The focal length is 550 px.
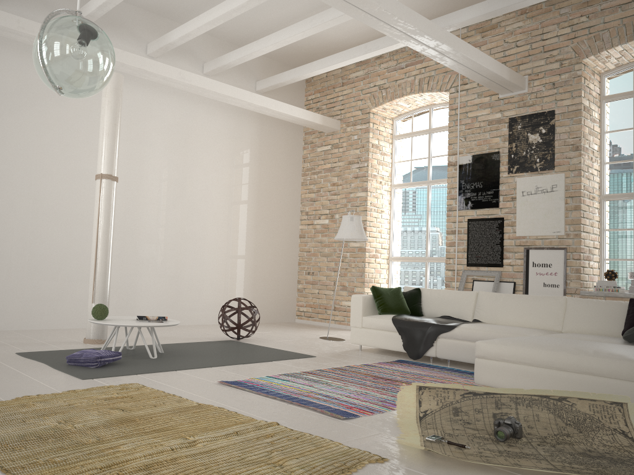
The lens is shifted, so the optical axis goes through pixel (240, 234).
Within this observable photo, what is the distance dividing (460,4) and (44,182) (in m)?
6.24

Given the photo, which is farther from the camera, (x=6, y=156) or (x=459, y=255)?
(x=459, y=255)

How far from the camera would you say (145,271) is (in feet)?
27.2

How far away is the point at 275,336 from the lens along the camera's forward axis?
773 centimetres

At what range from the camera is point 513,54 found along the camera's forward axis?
24.9 feet

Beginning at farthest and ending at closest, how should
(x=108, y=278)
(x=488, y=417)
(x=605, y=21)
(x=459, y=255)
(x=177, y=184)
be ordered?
(x=177, y=184)
(x=459, y=255)
(x=605, y=21)
(x=108, y=278)
(x=488, y=417)

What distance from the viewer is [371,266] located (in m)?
9.29

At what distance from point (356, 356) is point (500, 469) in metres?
3.55

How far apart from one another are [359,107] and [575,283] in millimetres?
4463

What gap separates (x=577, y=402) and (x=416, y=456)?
4.28 feet

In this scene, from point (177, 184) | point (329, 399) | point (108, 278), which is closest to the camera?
point (329, 399)

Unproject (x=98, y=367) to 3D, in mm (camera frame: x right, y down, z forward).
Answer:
(-1200, 1119, 4661)

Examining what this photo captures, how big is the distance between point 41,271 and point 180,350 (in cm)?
256

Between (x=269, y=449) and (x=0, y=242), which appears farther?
(x=0, y=242)

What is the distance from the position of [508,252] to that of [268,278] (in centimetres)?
400

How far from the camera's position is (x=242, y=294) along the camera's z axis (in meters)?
9.48

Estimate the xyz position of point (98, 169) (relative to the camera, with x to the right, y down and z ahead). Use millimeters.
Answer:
(-1623, -749, 6302)

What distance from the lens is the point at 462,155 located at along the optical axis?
8019mm

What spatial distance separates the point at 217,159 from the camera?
9.20 metres

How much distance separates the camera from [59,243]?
24.4 ft

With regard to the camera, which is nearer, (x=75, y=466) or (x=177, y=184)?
(x=75, y=466)

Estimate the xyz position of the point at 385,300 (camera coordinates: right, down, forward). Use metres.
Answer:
(1.73, 0.79, 6.62)

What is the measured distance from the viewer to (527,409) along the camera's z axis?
3376 millimetres
